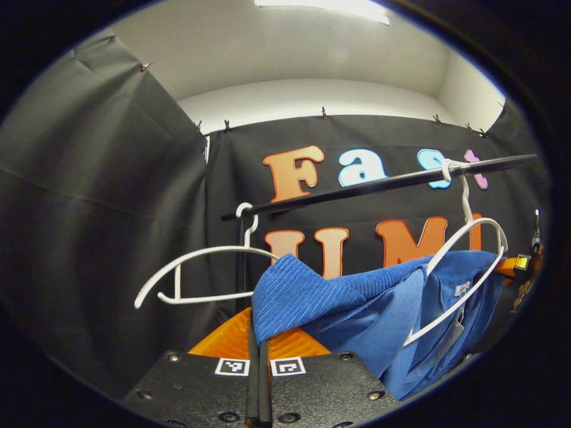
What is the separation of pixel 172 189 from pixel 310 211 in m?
0.526

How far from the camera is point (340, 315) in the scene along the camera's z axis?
0.433 feet

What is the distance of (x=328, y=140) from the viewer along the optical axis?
825 mm

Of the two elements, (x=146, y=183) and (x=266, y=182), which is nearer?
(x=146, y=183)

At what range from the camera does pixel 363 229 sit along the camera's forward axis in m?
0.676

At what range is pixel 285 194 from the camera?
0.779 meters

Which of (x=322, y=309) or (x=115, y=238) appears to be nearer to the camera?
(x=322, y=309)

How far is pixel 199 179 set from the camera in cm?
79.8

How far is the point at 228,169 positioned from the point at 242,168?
0.256 feet

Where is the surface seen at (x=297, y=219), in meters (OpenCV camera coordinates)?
(0.045, 0.022, 0.727)

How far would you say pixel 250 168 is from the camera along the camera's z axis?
2.805ft

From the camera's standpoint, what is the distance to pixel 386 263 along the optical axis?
0.620m

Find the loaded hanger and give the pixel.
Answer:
(467, 262)

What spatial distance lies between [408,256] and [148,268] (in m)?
0.884

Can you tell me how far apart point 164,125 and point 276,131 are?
55.5 cm

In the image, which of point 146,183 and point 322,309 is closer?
point 322,309

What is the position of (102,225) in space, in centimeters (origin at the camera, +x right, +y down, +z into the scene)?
(-41.6, 3.0, 28.1)

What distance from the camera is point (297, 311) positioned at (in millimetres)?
113
